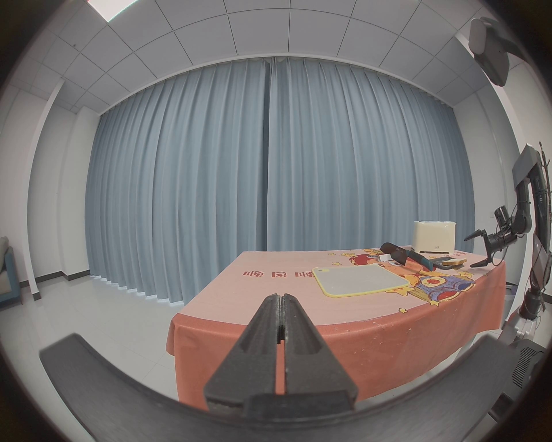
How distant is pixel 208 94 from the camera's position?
1.251m

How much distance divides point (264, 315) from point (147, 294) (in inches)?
84.39

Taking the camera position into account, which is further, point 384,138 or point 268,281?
point 384,138

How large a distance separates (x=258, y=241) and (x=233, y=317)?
3.342ft

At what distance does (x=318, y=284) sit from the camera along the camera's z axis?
0.374m

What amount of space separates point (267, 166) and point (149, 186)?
1.288 meters

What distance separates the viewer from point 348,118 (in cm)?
124.7

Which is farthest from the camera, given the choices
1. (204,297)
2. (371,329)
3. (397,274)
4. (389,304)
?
(397,274)

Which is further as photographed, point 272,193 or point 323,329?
point 272,193

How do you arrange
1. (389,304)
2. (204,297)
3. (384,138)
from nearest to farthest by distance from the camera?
(389,304), (204,297), (384,138)

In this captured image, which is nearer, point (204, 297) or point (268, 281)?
point (204, 297)

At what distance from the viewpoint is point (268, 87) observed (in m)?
1.257

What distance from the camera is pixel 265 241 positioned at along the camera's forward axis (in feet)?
4.222

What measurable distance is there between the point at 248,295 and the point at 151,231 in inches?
61.26

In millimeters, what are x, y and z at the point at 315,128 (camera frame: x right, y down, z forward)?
(369, -853, 1238)

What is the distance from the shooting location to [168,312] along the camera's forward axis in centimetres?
115.4

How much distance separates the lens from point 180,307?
127.0 cm

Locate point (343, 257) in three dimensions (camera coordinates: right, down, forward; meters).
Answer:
(0.298, 0.166, 0.617)

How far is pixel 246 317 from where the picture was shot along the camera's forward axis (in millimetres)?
235

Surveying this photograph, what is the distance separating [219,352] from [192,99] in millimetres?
2083

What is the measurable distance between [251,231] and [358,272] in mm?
949

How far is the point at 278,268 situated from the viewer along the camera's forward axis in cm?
50.8

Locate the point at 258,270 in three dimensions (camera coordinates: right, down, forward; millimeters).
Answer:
(-57, 171, 497)
